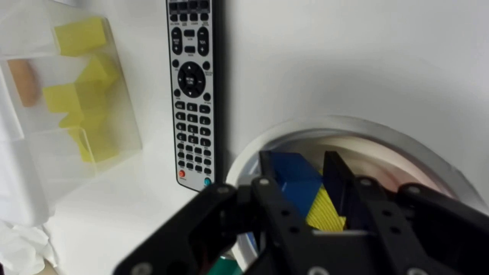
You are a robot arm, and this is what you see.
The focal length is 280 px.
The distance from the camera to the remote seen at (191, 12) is 0.210 m.
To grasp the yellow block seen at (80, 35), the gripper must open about 0.031 m.
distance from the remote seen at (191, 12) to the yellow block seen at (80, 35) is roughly 0.129 m
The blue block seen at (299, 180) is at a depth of 0.158 m.
